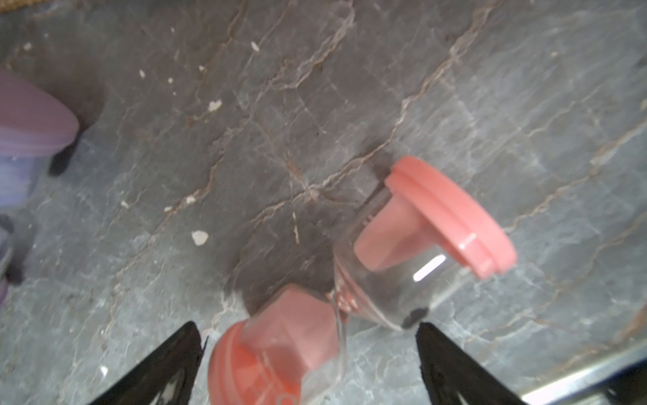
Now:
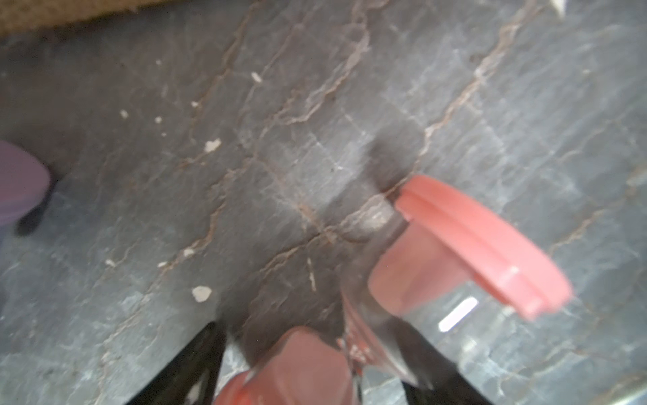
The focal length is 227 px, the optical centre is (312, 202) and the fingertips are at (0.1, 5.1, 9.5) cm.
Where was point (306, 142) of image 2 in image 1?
[295, 107]
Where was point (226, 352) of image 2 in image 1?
[218, 292]
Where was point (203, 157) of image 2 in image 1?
[206, 115]
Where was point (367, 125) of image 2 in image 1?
[349, 95]
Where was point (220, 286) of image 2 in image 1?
[216, 232]
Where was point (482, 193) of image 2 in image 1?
[452, 163]
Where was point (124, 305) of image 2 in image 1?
[134, 243]
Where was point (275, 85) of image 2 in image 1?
[270, 54]
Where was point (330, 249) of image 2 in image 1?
[313, 205]
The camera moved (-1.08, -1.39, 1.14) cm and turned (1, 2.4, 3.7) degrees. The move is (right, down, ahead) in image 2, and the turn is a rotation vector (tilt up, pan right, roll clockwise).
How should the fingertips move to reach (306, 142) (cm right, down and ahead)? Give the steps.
Same point in image 1: (295, 107)
Lens distortion: small, but non-square pixels can throw off triangulation
Estimated depth ≈ 8.2 cm
Right of the camera ≈ -0.2 cm
Down from the camera ≈ -2.0 cm
From the fingertips = (right, down, depth) - fingertips = (-0.2, -2.0, 8.2) - (0.1, 5.1, 9.5) = (-0.3, -7.1, -1.3) cm
Between the fingers? no
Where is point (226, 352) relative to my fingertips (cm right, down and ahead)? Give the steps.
Same point in image 1: (218, 292)
Lens distortion: small
Corrected for the turn = (218, 292) rotated by (-1, -2.4, -3.7) degrees = (212, 305)
Disparity in y = 305 - 352 = -47 px
Pixels from centre = 305 - 202 = 103 px
Depth = (focal length * move down - pixels from centre * move ahead) / disparity = (227 * (-1.39) - 103 * 1.14) / (-47) = (-315.53 - 117.42) / (-47) = -432.95 / (-47) = 9.2 cm
Right of the camera ≈ -3.5 cm
Down from the camera ≈ 5.7 cm
From the fingertips = (right, down, depth) - fingertips = (-3.5, 5.7, 9.2) - (0.1, 5.1, 9.5) = (-3.6, 0.6, -0.3) cm
Between the fingers? maybe
